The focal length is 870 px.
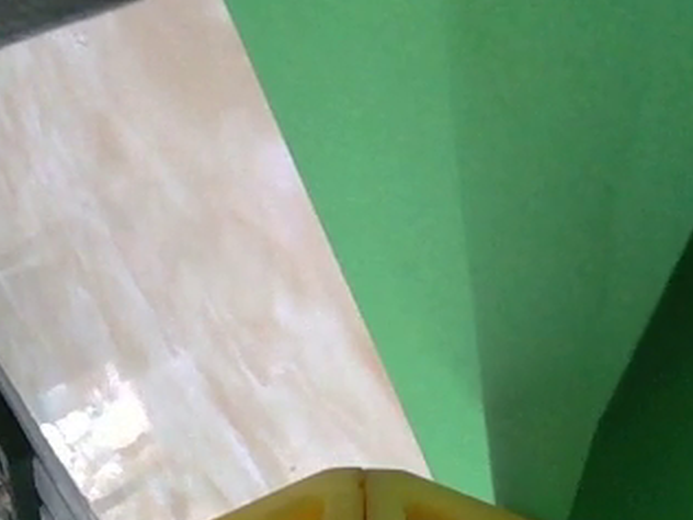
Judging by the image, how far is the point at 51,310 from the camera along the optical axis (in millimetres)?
254

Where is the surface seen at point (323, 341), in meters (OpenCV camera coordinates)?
(-0.003, 0.012, 0.133)

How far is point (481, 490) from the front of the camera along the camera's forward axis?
11.2cm

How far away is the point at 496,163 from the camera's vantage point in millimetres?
91

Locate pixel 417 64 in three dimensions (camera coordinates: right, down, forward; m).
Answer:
(0.008, -0.022, 0.095)

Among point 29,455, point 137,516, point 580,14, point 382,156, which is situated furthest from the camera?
point 29,455

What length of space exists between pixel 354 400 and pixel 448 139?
0.167ft

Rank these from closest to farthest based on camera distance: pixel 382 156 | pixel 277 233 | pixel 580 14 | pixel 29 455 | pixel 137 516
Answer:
pixel 580 14
pixel 382 156
pixel 277 233
pixel 137 516
pixel 29 455

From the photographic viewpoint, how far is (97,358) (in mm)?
232

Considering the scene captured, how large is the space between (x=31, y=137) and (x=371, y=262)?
5.40 inches

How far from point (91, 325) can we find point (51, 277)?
0.026 metres

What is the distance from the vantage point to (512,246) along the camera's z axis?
93 millimetres

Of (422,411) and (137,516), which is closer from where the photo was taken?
(422,411)

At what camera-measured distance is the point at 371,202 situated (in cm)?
11.1

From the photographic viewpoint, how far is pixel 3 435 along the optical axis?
351 millimetres

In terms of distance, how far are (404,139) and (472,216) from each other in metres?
0.013

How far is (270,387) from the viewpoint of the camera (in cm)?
15.3

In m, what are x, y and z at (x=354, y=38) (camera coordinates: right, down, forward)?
(0.001, -0.027, 0.103)

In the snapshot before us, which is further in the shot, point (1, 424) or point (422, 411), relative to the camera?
point (1, 424)

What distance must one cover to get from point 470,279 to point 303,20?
0.131 feet

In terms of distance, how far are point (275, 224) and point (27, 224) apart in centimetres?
13.8

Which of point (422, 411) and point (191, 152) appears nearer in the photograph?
point (422, 411)

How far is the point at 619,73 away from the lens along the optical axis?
75 mm
